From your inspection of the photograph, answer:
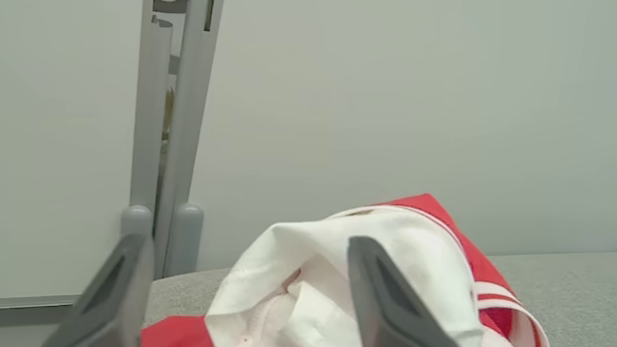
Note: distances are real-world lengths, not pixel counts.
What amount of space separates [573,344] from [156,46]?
0.485 metres

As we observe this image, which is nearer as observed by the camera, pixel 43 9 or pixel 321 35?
pixel 43 9

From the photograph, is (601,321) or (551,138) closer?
(601,321)

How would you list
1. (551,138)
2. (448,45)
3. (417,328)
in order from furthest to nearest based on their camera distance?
(551,138) → (448,45) → (417,328)

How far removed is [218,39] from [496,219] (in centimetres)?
59.7

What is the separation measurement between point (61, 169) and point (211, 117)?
7.65 inches

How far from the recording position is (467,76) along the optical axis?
2.329ft

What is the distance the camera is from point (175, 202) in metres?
0.645

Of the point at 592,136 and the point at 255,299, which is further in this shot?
the point at 592,136

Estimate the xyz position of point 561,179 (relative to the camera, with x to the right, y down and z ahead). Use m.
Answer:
(0.428, 0.013, 0.908)

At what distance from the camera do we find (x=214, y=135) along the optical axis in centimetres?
61.7

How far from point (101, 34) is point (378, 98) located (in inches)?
14.09

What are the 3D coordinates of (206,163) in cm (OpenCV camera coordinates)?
(-13.3, -1.4, 63.3)

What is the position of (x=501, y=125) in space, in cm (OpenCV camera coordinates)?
(28.2, -7.0, 78.2)

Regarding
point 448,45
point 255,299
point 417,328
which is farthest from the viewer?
point 448,45

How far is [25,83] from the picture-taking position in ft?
1.616

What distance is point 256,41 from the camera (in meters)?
0.573

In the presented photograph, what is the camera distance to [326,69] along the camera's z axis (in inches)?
24.63

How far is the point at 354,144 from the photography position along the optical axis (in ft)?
2.308

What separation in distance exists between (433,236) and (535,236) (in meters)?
0.845

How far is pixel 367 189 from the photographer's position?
75.9cm

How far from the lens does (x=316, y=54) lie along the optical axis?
61.0 cm

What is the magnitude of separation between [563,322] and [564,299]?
3.8 cm
